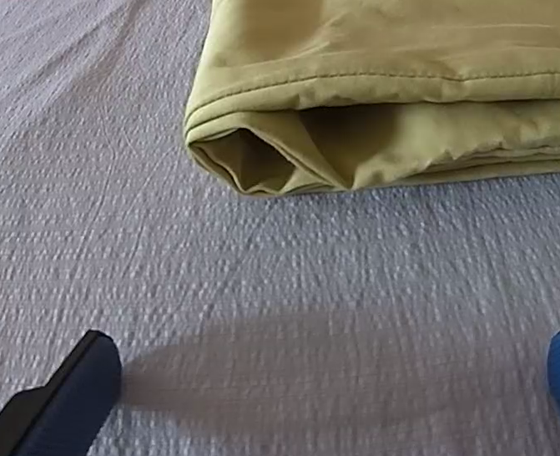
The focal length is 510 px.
Prompt: Camera-wise, the surface at 396,391 or the surface at 81,299, which is closer?
Response: surface at 396,391

Prompt: Camera-wise, the surface at 193,450 or the surface at 321,299, which is closer?
Response: surface at 193,450

Prompt: Camera-wise, the surface at 157,390 or the surface at 172,63, which is closer?
Response: surface at 157,390

